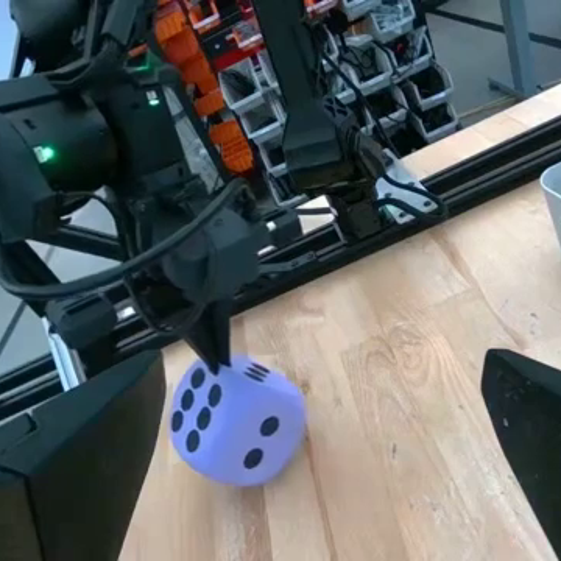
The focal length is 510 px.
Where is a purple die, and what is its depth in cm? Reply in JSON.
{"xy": [236, 419], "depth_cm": 35.9}
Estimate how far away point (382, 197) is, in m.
0.594
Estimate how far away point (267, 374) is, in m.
0.386
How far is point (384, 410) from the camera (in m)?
0.416
